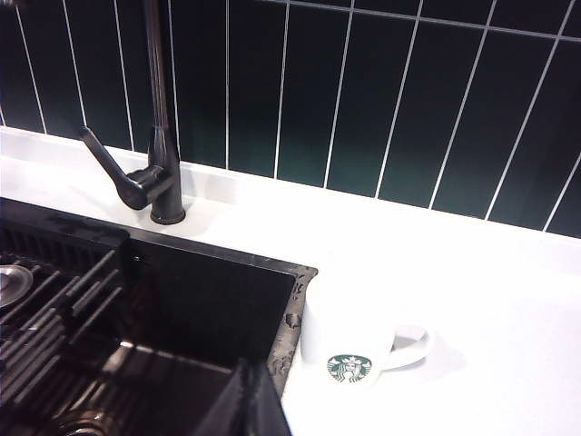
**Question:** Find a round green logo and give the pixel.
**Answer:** (349, 367)

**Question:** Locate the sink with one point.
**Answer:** (218, 300)

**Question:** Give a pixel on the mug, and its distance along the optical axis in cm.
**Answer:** (349, 341), 34 cm

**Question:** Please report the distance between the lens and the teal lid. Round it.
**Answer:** I'd need a view that shows the teal lid, and this one doesn't.

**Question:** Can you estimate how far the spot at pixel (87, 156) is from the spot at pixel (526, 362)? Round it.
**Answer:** around 68 cm

